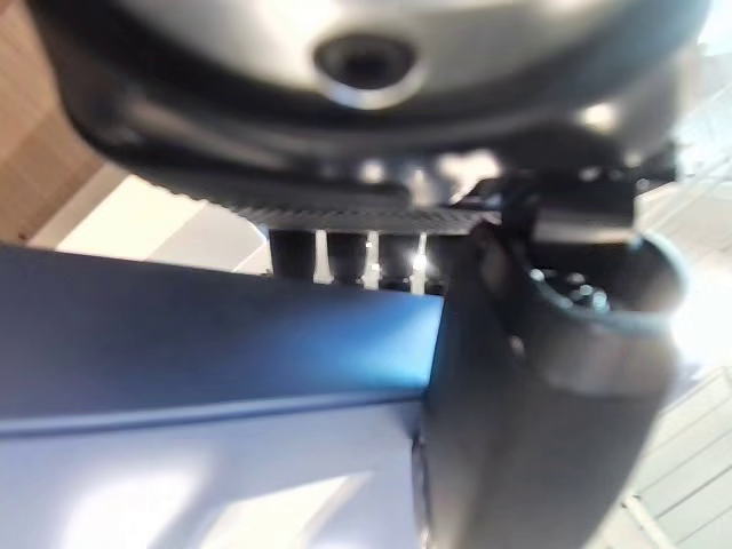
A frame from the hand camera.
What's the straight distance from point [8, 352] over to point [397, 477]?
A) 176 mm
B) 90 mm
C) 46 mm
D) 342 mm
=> B
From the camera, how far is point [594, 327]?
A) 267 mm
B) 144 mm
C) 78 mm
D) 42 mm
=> D
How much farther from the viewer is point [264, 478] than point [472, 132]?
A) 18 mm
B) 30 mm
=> B
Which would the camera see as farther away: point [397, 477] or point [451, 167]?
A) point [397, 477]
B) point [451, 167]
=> A
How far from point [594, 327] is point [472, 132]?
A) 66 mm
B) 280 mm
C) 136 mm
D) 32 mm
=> D
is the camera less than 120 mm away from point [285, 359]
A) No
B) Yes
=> B
